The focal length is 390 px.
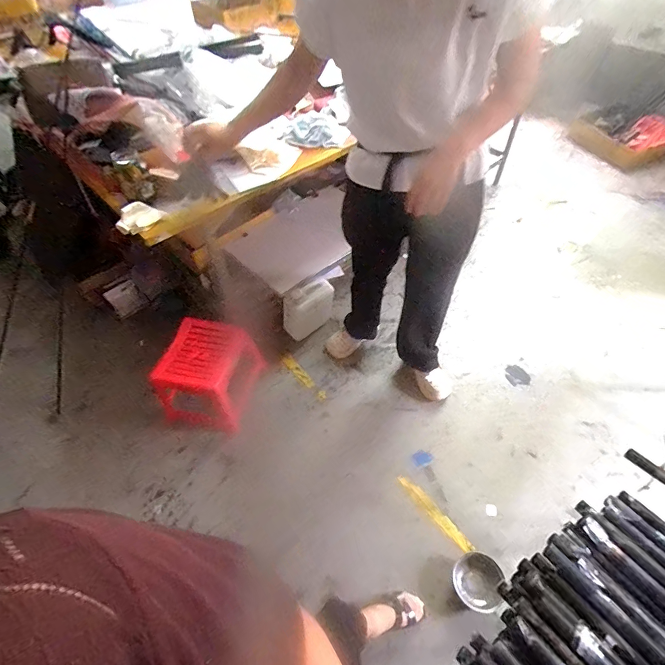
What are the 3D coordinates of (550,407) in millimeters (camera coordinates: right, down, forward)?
(834, 289, 1486)

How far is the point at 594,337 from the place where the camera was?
1.647 m

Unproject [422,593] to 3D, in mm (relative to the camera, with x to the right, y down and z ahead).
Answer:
(264, 760, 1132)

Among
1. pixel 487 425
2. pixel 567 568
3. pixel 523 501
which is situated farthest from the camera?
pixel 487 425

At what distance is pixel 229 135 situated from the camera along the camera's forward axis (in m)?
1.020

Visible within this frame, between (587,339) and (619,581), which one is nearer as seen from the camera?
(619,581)

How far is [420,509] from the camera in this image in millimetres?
1257

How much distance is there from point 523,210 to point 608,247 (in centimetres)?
46.8

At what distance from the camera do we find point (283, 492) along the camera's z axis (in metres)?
1.318

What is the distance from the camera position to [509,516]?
4.117 ft

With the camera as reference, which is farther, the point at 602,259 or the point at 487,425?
the point at 602,259

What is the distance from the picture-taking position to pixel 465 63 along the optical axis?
2.368 feet

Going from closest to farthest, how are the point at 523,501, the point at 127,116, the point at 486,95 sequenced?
the point at 486,95 → the point at 127,116 → the point at 523,501

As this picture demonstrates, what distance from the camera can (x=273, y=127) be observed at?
1277mm

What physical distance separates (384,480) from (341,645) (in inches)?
21.60

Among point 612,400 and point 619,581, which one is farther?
point 612,400

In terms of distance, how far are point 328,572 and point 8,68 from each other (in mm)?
1978

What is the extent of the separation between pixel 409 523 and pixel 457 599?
0.230m

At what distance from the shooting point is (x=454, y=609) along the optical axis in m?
1.104

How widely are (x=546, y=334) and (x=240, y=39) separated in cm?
174.0

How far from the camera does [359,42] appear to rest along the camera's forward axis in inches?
31.51

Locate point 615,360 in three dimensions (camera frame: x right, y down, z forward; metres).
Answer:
(1.149, 0.113, 1.575)

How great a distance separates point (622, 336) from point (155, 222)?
1817 mm
